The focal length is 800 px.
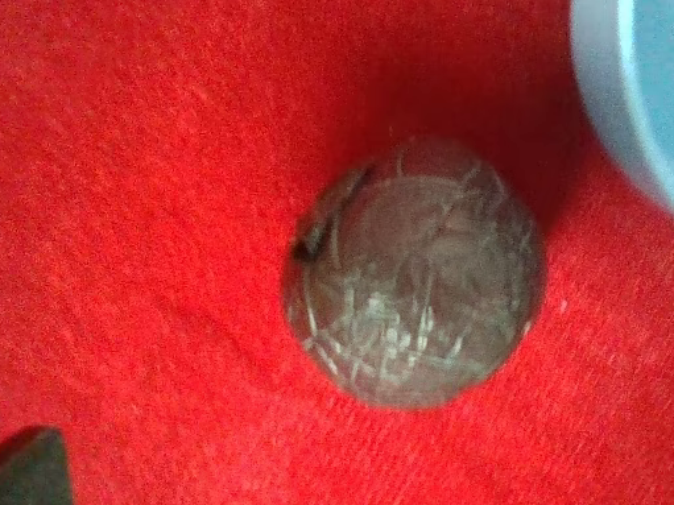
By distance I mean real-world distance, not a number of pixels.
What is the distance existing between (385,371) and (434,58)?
0.08 m

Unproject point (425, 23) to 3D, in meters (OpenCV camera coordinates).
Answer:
(0.021, -0.054, 0.190)

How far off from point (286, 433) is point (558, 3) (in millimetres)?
131

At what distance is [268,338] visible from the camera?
0.21 meters

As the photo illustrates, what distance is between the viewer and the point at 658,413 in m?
0.22

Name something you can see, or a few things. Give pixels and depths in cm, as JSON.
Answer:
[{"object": "fruit", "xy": [410, 276], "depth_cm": 15.6}]

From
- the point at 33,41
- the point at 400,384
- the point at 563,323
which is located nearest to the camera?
the point at 400,384

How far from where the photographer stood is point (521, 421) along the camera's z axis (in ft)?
0.73

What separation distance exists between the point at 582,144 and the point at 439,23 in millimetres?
46

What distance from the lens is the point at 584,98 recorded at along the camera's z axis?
0.617 ft

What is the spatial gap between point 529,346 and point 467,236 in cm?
7.2

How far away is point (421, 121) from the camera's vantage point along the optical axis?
0.20 metres

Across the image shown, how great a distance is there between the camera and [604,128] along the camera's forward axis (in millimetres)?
181

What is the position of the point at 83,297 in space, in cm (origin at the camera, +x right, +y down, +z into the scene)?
(-6.5, 1.2, 21.1)

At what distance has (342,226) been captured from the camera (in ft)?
0.53

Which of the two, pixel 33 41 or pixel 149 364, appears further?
pixel 149 364

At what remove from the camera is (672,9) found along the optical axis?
0.19 metres

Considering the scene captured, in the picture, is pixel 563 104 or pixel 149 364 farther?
pixel 149 364
